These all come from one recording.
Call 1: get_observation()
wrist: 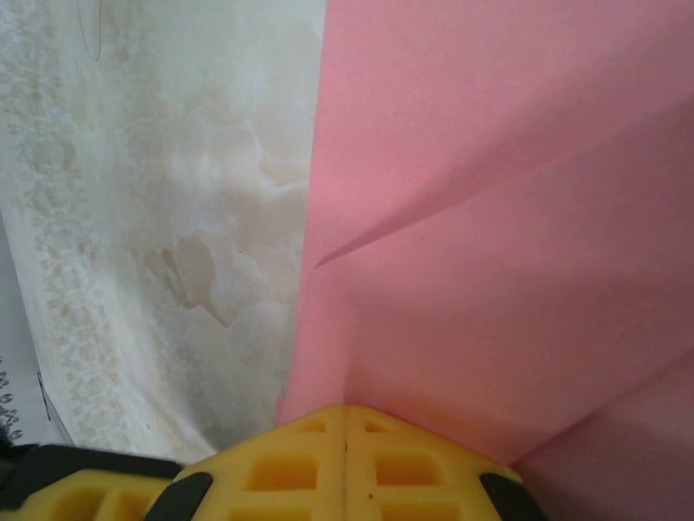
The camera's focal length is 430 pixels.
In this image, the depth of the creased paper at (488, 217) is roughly six centimetres.
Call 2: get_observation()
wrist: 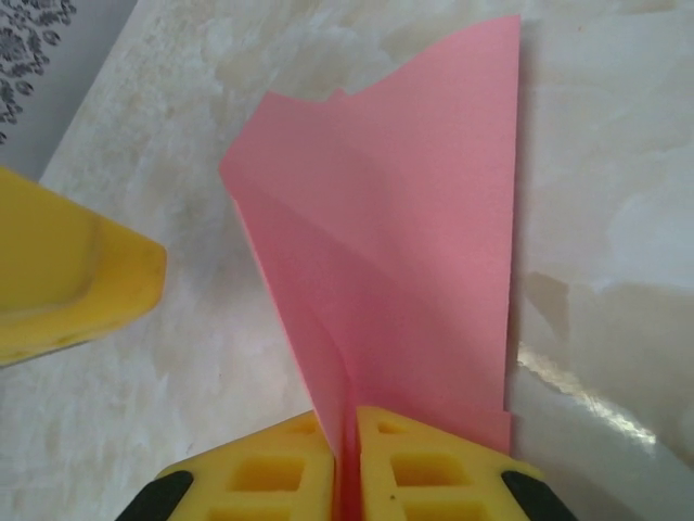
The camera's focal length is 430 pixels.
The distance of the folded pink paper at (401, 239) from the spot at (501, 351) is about four centimetres.
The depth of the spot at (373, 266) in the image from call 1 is eight centimetres.
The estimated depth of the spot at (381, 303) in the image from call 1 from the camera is eight centimetres.
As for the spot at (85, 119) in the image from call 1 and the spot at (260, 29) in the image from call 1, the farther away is the spot at (85, 119) in the image from call 1.
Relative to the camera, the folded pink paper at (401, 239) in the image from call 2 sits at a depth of eleven centimetres.
